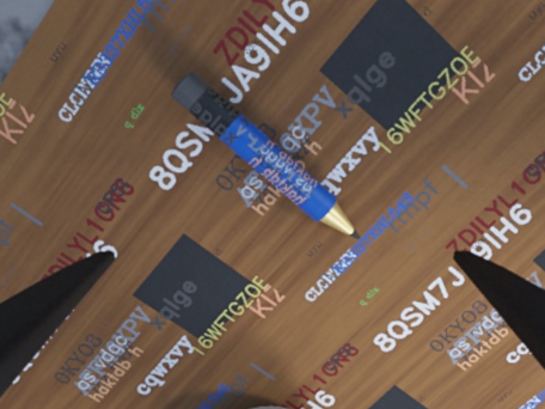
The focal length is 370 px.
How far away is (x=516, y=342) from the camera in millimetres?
229

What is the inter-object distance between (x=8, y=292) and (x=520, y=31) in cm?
30.5

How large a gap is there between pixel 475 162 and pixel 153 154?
0.552 feet

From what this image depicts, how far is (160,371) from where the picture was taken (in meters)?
0.24

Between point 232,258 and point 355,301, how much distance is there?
7.6 centimetres

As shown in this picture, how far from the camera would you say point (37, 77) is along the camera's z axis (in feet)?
0.59

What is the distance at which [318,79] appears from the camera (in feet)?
0.58

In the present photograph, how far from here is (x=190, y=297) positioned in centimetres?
22.2

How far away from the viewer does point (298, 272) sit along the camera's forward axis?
0.21 m

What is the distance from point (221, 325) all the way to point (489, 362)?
16.7cm

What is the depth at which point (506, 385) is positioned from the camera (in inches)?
9.45

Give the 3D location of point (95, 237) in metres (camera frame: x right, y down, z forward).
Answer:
(-0.097, 0.017, 0.210)

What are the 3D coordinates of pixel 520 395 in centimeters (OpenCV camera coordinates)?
(15.9, 12.2, 24.2)

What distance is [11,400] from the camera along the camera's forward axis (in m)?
0.25
